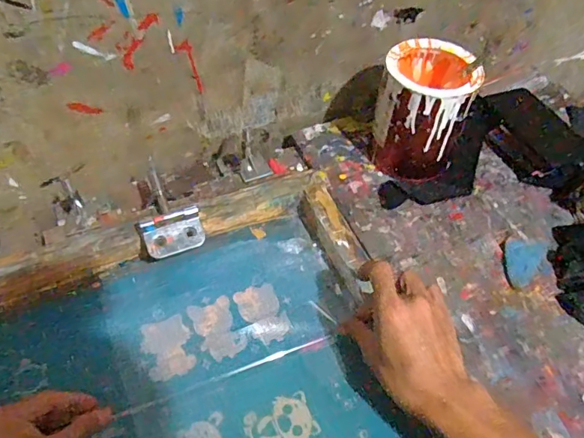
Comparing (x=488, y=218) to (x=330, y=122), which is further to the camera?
(x=330, y=122)

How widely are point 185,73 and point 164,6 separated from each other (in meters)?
0.080

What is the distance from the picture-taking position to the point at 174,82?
1.803ft

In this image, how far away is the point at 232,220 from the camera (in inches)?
21.01

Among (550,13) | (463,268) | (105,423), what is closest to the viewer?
(105,423)

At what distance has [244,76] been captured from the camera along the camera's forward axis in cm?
58.0

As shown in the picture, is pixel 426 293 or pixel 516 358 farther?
pixel 516 358

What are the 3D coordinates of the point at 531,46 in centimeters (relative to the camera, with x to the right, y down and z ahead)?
(36.3, -26.2, 73.5)

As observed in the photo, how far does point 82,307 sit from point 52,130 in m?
0.204

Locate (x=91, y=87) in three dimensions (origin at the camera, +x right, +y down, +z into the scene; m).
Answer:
(-0.214, -0.140, 0.516)

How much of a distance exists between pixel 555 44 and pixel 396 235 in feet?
1.501

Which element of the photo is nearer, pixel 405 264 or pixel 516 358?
pixel 516 358

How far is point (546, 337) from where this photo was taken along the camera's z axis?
48.0cm

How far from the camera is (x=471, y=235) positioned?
558 millimetres

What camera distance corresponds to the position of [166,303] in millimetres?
488

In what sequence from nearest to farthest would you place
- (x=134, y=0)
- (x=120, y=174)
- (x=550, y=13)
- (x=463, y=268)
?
1. (x=134, y=0)
2. (x=463, y=268)
3. (x=120, y=174)
4. (x=550, y=13)

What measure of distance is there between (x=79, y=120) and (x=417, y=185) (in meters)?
0.403

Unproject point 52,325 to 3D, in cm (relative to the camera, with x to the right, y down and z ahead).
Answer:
(-22.9, 10.2, 46.2)

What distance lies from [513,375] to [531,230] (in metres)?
0.187

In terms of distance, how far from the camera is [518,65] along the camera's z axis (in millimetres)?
753

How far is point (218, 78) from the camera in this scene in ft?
1.864

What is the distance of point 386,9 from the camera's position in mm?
582

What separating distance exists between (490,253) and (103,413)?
422mm
